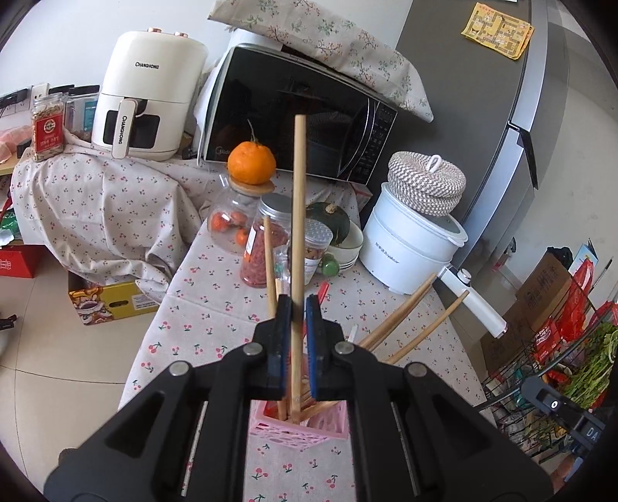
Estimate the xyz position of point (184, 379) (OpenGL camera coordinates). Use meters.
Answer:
(-0.037, -0.044, -0.062)

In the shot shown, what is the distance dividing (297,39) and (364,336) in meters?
0.542

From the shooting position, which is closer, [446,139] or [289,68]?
[289,68]

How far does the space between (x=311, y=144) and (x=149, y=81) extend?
39.1cm

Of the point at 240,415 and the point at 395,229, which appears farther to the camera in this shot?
the point at 395,229

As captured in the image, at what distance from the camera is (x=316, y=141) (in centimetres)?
51.7

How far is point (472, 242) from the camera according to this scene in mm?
531

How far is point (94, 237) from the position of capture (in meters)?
0.385

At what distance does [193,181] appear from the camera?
0.470 metres

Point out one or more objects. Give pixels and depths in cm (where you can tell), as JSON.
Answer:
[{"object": "white electric pot", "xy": [413, 251], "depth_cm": 42.7}, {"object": "pink perforated holder", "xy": [297, 427], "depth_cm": 14.1}, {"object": "microwave", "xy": [293, 112]}, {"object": "wire rack", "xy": [560, 363]}, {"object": "air fryer", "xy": [146, 100], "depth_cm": 33.9}, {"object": "orange", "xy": [251, 162], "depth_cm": 35.9}]

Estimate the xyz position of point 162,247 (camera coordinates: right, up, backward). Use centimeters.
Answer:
(-31.0, -1.0, -47.9)

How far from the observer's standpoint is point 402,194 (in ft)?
1.354

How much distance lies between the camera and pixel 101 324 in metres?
0.463

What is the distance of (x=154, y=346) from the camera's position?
0.235 meters

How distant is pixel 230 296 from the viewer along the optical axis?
348 mm

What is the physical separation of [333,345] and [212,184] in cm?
49.2

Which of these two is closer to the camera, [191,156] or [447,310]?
[447,310]

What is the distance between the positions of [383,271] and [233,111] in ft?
1.458
